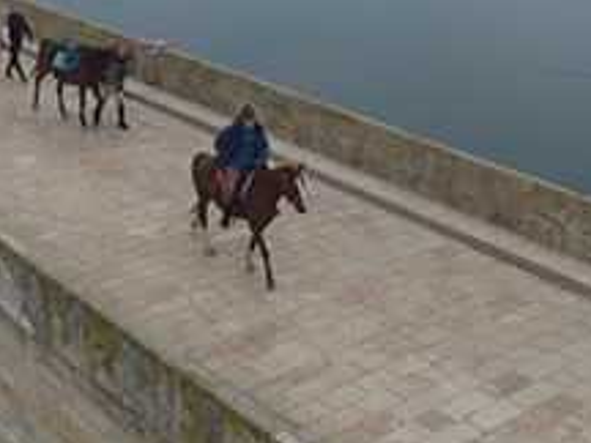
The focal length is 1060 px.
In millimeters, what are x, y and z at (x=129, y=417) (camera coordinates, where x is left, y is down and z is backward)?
(1418, 1675, -9072)

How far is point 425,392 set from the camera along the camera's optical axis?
9.10m

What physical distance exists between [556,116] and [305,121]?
18510 millimetres

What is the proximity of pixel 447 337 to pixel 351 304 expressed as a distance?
0.96 m

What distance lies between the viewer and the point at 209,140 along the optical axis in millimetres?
14515

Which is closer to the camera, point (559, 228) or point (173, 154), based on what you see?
point (559, 228)

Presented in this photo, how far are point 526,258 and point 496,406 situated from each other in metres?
2.68

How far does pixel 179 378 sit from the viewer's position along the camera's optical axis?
8279 mm

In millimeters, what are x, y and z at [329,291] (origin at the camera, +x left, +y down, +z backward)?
(-307, 674, -10608)

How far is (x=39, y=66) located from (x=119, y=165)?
2453 mm

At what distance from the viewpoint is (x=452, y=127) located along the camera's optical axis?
29.4 meters

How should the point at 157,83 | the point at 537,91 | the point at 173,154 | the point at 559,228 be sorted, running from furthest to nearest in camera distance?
the point at 537,91, the point at 157,83, the point at 173,154, the point at 559,228

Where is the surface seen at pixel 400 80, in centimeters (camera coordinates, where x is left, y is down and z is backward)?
(-311, -430, -3325)

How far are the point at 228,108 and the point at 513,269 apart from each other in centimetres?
544

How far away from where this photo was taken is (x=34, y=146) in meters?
14.0

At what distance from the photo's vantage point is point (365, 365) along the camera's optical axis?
30.9ft

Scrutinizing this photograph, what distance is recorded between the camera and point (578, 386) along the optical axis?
9338mm

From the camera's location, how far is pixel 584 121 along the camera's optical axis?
3071 cm

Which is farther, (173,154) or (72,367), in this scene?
(173,154)

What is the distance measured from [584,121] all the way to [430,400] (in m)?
23.1

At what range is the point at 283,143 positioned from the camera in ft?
46.0

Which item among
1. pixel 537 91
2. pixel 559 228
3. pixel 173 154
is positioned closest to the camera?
pixel 559 228
